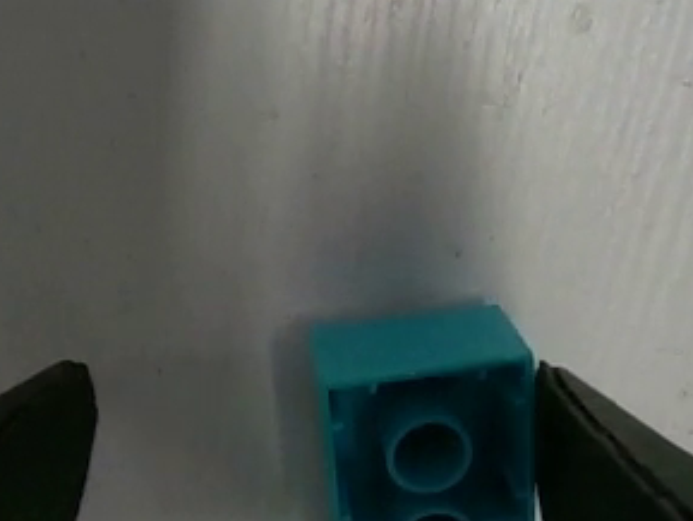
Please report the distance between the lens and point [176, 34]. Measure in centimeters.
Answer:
Close to 13.4 centimeters.
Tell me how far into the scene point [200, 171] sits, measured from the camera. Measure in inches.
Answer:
It's about 5.6 inches away.
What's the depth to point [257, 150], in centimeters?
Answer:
Maybe 14.1 centimeters.
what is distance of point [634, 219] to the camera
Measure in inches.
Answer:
6.0 inches.
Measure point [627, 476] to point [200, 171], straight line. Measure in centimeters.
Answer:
About 7.6 centimeters.
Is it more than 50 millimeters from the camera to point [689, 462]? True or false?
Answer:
true
